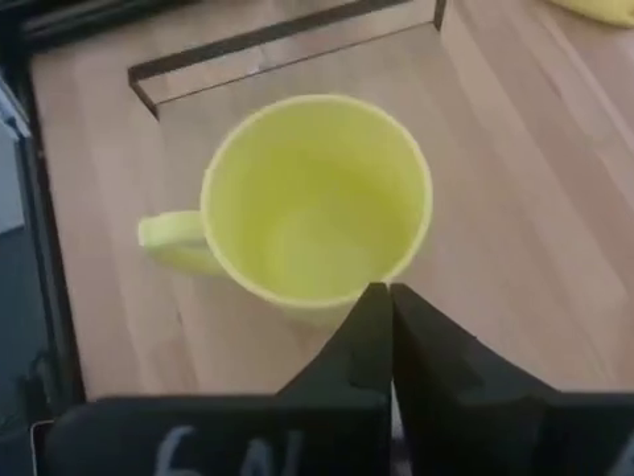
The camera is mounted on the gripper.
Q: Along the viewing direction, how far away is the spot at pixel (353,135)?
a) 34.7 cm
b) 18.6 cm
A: b)
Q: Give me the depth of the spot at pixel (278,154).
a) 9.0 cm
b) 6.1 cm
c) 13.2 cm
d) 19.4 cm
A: d)
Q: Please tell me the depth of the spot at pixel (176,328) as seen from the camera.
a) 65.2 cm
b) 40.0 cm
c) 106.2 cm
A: b)
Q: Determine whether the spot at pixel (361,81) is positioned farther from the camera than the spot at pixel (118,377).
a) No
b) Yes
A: a)
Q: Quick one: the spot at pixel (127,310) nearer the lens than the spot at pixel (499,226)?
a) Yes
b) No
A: b)
